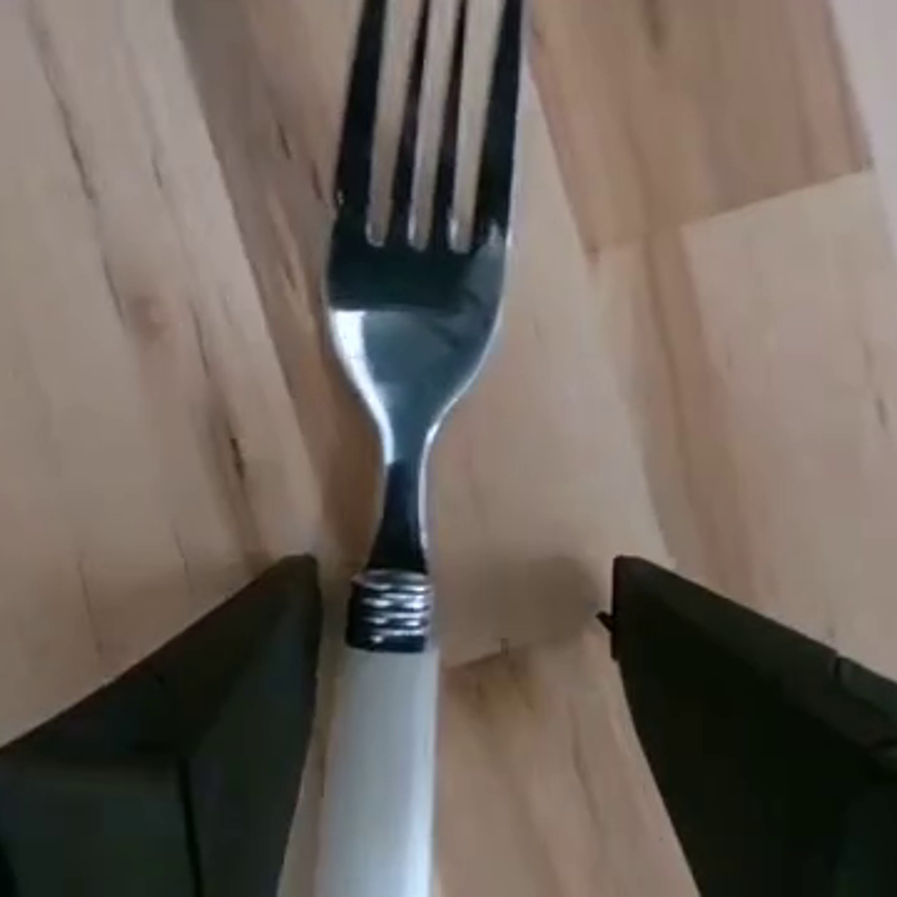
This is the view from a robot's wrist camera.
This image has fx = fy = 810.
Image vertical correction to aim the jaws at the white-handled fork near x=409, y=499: up
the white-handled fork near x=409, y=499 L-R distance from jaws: 9 mm left
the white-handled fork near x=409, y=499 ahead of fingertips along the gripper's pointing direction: 5 mm
